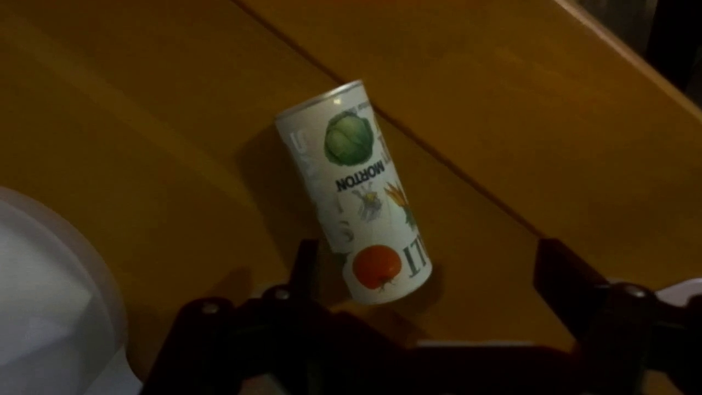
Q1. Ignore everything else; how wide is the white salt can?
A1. 1.4 in, roughly.

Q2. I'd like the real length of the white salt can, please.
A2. 3.4 in end to end.

